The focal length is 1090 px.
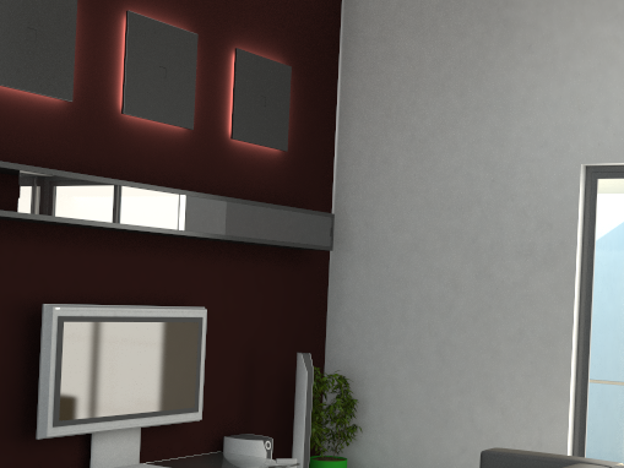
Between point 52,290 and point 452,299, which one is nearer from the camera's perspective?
point 52,290

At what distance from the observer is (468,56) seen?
28.6 feet

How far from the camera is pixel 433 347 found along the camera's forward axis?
871 centimetres

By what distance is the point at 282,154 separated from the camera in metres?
8.79

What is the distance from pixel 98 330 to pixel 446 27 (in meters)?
3.83

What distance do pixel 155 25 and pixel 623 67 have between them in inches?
133

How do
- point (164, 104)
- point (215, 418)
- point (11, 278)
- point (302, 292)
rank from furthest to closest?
point (302, 292)
point (215, 418)
point (164, 104)
point (11, 278)

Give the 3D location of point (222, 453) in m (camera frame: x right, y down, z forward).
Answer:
(-0.65, 1.61, 7.97)

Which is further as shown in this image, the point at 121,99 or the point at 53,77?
the point at 121,99

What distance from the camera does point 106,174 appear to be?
7257mm

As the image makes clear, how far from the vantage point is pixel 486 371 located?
8.42 metres

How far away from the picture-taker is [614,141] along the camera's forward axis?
7.95 meters

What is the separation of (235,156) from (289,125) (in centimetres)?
74

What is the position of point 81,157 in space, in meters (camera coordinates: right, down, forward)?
(-1.45, -0.48, 7.09)

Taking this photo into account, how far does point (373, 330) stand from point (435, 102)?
1.95 metres

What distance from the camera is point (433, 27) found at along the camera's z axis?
29.3 ft

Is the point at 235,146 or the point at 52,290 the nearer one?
the point at 52,290

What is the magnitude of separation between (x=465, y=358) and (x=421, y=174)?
1549 mm

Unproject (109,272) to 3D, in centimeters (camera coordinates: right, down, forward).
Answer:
(-132, 26, 728)

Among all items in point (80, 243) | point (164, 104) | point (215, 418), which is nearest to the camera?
point (80, 243)

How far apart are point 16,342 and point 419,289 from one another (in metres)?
3.40

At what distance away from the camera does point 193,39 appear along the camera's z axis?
7.86 metres

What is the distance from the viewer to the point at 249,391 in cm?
848
